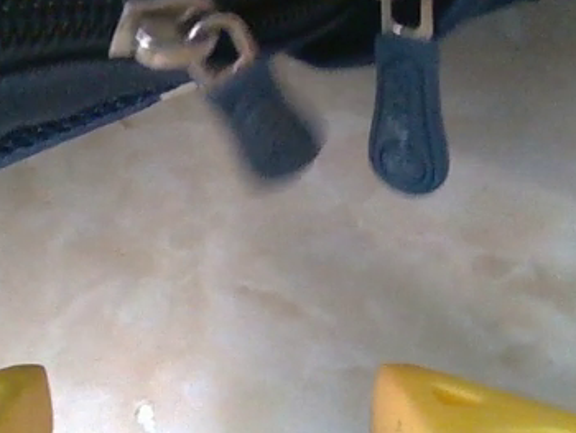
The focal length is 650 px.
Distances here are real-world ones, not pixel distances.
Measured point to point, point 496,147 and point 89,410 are 0.139 m apart.
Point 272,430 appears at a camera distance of 0.172 m.
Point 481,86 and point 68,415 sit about 0.158 m from each other.
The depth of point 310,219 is 0.197 m.
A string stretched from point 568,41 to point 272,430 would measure 0.145 m.
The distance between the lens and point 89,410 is 0.186 m.
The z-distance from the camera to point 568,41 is 0.205 m.
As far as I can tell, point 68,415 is 0.186 m from the camera.
